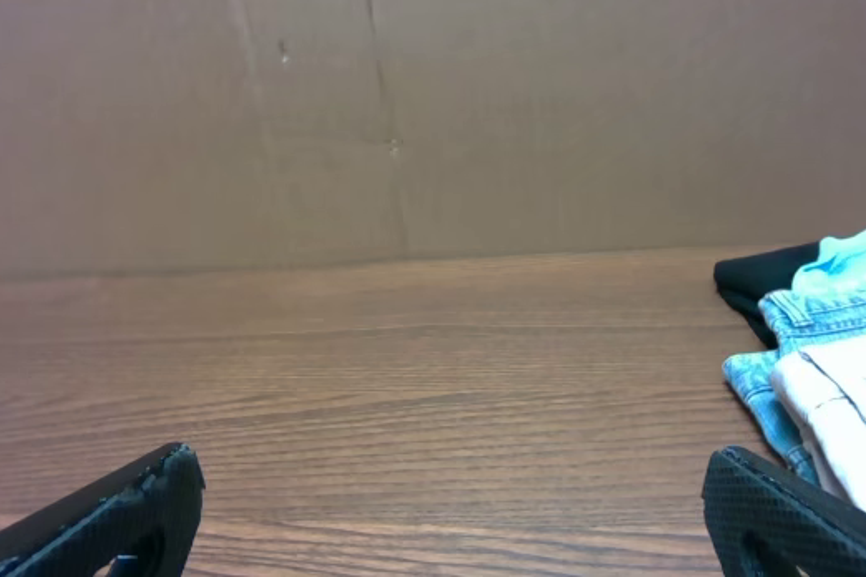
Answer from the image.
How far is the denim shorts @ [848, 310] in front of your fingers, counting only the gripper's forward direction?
approximately 25.1 centimetres

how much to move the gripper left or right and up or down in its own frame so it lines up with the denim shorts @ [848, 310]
right by 26.9 centimetres, down by 10.1 centimetres

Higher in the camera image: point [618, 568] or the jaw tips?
the jaw tips

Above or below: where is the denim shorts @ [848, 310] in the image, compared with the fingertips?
above

